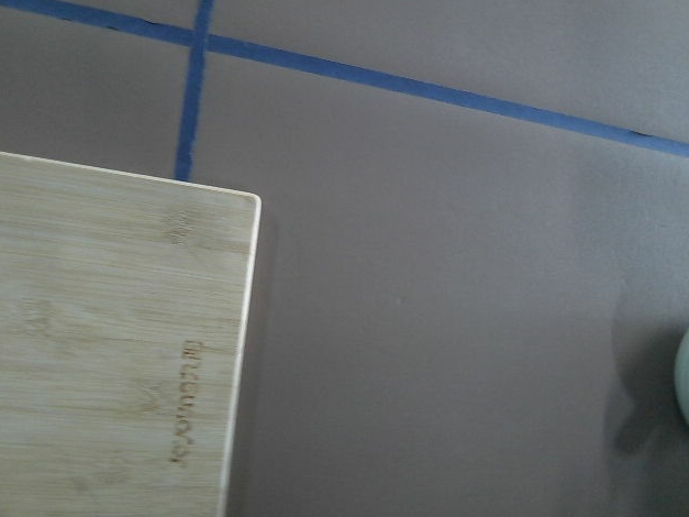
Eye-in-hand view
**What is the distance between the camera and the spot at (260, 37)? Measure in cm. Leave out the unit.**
30.5

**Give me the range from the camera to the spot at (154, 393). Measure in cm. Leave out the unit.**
27.9

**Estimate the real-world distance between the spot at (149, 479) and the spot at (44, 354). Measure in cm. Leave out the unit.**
8.7

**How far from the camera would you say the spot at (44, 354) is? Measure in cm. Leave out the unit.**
26.7

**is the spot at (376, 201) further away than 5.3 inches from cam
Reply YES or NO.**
YES

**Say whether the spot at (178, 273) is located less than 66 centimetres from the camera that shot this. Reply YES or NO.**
YES

